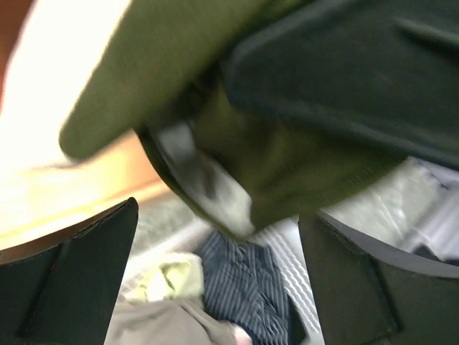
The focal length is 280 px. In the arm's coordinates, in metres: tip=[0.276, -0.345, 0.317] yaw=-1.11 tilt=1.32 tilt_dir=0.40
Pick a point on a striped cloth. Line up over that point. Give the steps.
Striped cloth: at (244, 291)
Going straight down, the gripper lands at: (217, 207)
Error right in the picture ~ 0.085 m
Error up in the picture ~ -0.033 m
Picture right, in the arm's axes = (cos(yaw), sin(yaw)) = (cos(-1.11), sin(-1.11)) = (0.445, -0.896)
Picture up, in the arm's axes = (-sin(yaw), cos(yaw)) = (0.896, 0.445)
Move = error right * picture right + error up * picture up = 0.085 * (0.445, -0.896) + (-0.033) * (0.896, 0.445) = (0.008, -0.091) m
Target = tip + move = (0.276, -0.345) + (0.008, -0.091) = (0.284, -0.436) m
Distance to move = sqrt(0.008**2 + (-0.091)**2) = 0.091 m
Lined up before the move (within 0.02 m)? 0.091 >= 0.02, so no
